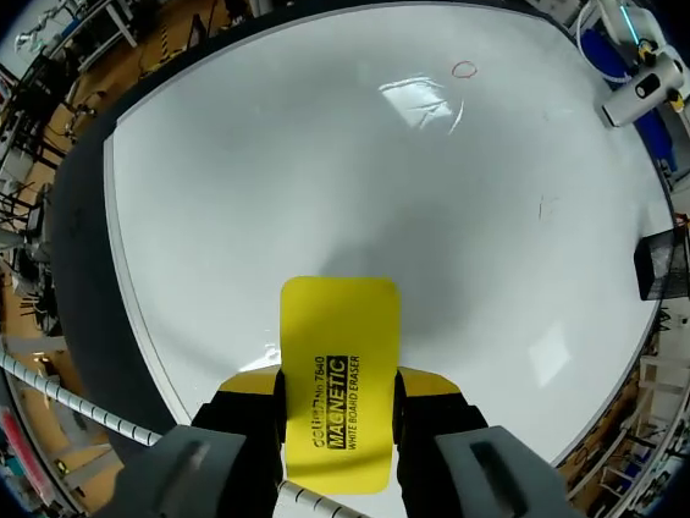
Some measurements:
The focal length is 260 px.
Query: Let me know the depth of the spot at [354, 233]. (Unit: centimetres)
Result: 16.6 cm
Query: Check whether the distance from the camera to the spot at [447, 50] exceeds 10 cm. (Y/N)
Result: Y
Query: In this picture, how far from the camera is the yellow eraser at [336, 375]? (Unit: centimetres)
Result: 8.8 cm
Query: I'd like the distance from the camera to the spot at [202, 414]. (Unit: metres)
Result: 0.058 m
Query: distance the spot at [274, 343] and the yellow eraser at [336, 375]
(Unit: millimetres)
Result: 80 mm
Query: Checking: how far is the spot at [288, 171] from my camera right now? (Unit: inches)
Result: 6.7 in
